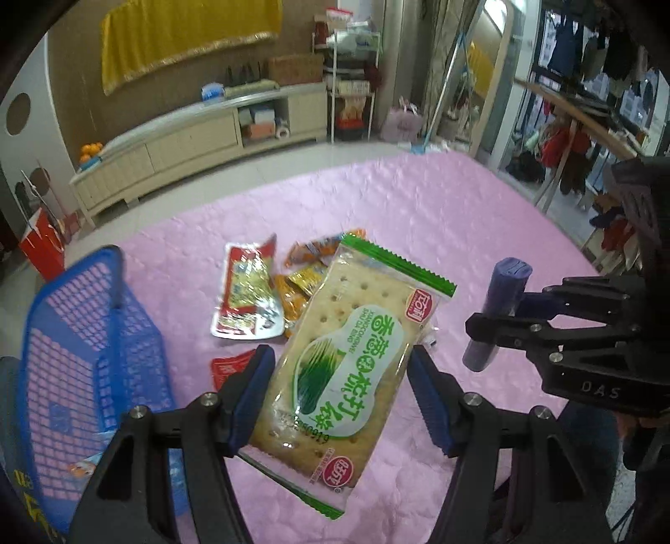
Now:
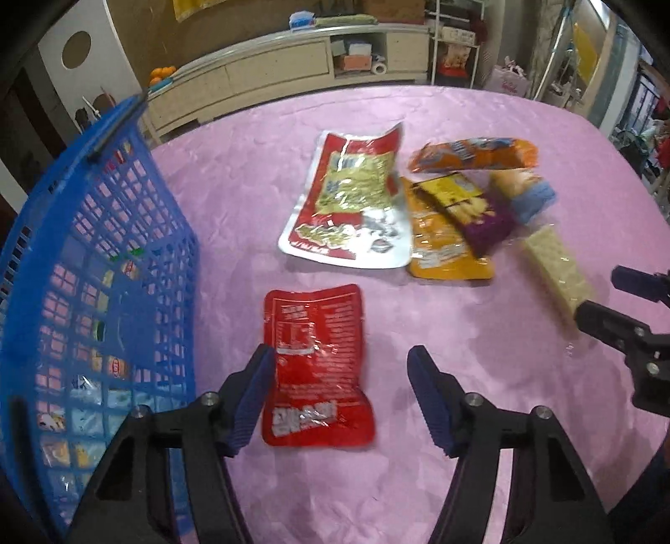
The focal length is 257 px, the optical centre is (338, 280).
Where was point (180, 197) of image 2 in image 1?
[140, 301]
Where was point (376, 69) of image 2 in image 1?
[280, 134]
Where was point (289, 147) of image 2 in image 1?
[207, 257]
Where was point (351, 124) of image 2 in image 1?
[246, 230]
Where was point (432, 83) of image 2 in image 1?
[331, 140]
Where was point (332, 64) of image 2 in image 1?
[240, 134]
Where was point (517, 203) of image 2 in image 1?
hidden
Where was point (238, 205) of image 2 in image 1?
[181, 306]
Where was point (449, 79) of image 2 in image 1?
[347, 132]
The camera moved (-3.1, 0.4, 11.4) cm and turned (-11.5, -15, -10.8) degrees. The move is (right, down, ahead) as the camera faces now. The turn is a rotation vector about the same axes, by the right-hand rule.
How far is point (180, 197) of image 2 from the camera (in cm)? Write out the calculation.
In image 1: (140, 301)
Lens distortion: too large to triangulate
Depth by eye: about 19.9 cm
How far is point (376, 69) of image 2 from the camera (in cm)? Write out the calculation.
In image 1: (280, 134)
Lens distortion: too large to triangulate
Depth by eye: about 106.9 cm
